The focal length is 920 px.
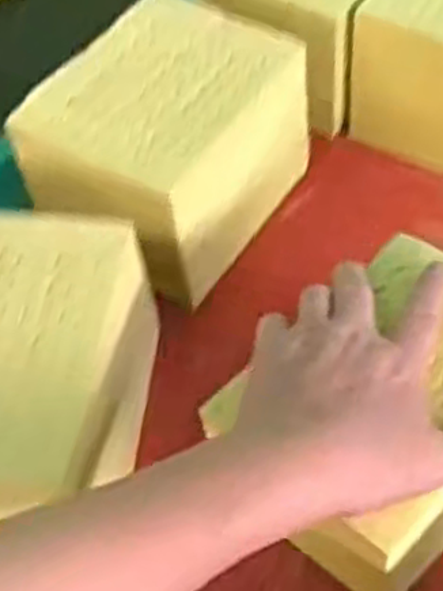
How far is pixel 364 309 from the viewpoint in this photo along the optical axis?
0.462 m

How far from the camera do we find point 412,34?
63.1cm

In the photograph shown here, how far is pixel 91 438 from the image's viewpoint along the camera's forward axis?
445mm

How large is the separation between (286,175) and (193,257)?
0.107m

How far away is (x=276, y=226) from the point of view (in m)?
0.658

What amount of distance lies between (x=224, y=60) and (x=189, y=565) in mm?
367

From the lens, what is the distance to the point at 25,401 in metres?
0.445

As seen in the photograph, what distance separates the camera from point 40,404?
443 millimetres

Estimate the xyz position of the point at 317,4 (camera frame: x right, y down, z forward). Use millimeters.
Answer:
(67, -199, 655)

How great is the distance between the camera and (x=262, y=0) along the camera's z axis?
2.166 ft

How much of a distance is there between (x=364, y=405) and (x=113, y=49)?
321mm

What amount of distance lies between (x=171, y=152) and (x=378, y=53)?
18.3cm

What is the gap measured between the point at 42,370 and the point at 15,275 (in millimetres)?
63

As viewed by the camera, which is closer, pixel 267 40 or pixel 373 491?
pixel 373 491

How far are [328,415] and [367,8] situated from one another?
35.7 cm

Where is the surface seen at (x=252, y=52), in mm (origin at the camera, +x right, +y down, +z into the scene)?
(21, -156, 615)

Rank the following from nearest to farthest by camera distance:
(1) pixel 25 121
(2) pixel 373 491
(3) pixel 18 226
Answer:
(2) pixel 373 491, (3) pixel 18 226, (1) pixel 25 121

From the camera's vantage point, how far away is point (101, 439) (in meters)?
0.458

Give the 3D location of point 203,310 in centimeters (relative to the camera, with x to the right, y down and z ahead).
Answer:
(-1.2, 1.0, 61.5)

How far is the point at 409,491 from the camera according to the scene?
0.392m

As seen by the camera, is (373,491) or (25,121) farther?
(25,121)

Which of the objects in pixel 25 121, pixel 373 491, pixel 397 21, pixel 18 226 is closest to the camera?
pixel 373 491

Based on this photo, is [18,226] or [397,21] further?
[397,21]
